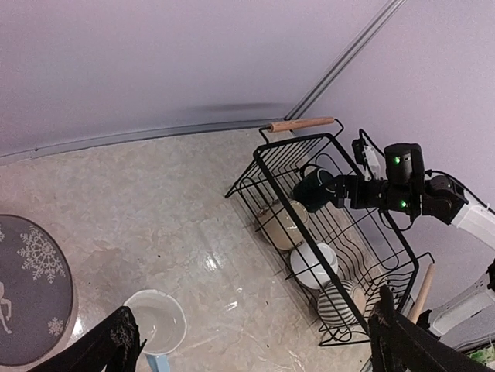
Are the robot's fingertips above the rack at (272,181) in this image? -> No.
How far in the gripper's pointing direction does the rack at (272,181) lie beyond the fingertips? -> Looks like 362 mm.
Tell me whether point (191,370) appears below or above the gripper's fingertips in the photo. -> Point (191,370) appears below the gripper's fingertips in the photo.
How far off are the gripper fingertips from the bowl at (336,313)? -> The gap is 439 mm.
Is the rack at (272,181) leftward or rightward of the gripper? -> For the rack at (272,181), it's right.
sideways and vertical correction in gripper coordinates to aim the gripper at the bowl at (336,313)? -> You'd move 164 mm to the right and 327 mm down.
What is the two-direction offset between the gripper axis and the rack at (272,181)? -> To line the gripper up with the rack at (272,181) in its own frame, it should move 42 mm to the right and 111 mm down.
